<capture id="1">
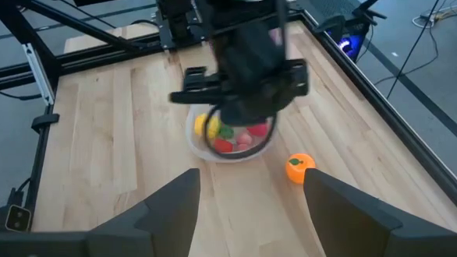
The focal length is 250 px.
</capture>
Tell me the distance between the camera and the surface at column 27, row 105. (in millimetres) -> 658 millimeters
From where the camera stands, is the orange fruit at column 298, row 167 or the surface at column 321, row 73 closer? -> the orange fruit at column 298, row 167
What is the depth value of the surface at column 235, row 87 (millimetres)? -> 255 millimeters
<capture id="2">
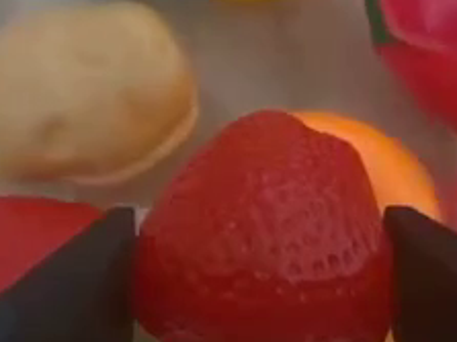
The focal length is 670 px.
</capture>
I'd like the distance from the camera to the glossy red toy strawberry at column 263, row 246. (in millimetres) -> 91 millimeters
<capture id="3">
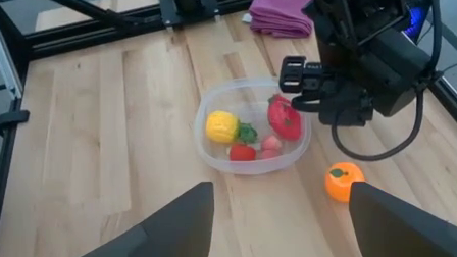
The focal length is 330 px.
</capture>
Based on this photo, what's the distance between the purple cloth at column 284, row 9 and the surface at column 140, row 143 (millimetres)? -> 394 millimeters
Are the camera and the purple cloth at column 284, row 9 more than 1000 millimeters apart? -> no
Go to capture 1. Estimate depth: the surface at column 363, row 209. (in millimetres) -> 67 millimeters
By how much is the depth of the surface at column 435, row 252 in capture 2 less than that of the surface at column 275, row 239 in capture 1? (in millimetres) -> 325 millimeters
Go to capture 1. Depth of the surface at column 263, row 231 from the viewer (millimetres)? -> 422 millimeters
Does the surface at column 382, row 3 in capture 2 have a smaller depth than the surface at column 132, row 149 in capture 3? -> yes
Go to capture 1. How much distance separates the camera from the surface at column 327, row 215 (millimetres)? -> 84 millimeters
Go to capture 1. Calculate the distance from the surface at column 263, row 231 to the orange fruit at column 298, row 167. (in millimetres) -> 125 millimeters
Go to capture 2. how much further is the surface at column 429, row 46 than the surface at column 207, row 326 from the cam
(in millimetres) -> 49 millimeters
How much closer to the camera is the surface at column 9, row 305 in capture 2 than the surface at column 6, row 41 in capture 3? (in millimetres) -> 623 millimeters
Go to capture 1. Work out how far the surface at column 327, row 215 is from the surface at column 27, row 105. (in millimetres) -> 803 millimeters
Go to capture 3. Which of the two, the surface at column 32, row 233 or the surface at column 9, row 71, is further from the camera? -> the surface at column 9, row 71
